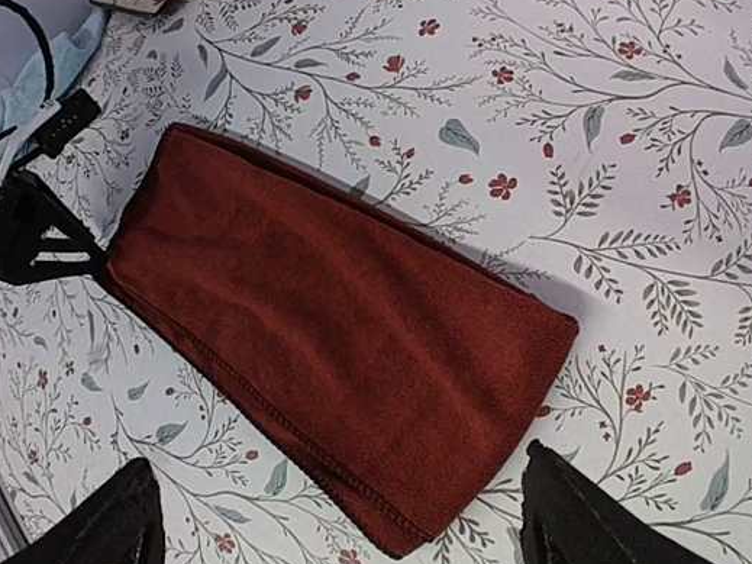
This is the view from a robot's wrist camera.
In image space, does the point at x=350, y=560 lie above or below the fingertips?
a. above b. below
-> b. below
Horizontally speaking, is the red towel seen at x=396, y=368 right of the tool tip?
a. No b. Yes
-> b. Yes
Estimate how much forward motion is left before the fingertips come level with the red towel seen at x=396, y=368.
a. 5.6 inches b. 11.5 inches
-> a. 5.6 inches
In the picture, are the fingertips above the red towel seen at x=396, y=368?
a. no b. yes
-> a. no
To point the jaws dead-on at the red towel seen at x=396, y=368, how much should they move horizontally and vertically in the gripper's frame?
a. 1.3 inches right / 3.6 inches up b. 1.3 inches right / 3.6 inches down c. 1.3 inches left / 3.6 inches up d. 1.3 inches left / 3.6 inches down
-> b. 1.3 inches right / 3.6 inches down
